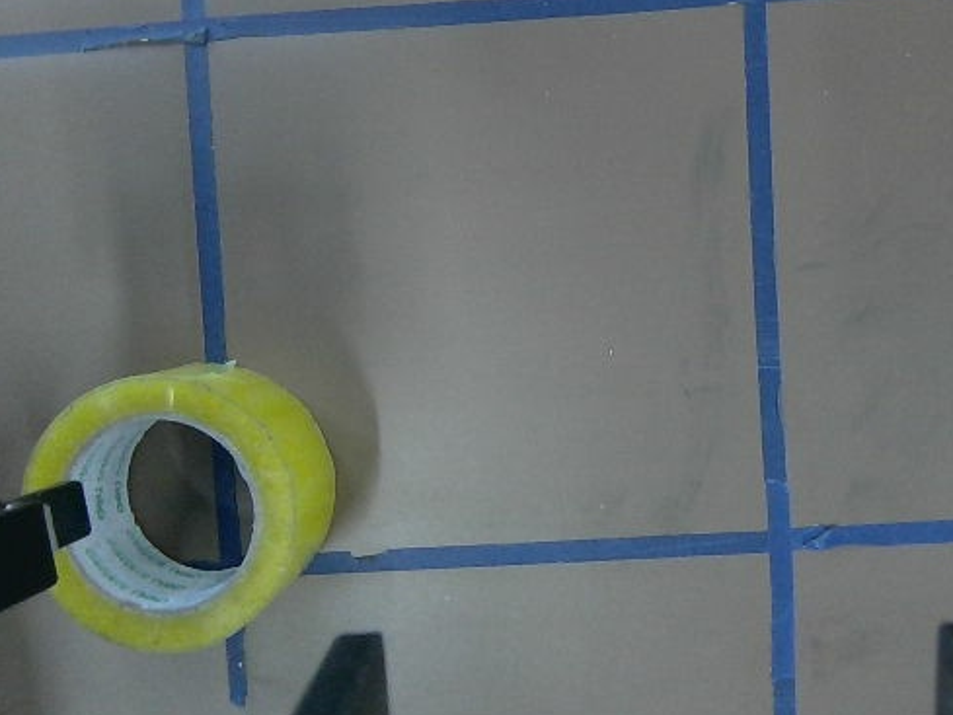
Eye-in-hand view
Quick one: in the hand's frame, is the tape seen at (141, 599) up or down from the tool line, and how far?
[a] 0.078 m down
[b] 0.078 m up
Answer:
[a] 0.078 m down
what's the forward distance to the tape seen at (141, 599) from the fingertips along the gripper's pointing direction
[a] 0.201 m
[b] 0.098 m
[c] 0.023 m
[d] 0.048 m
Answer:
[a] 0.201 m
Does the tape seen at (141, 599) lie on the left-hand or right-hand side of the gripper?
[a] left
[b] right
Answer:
[a] left
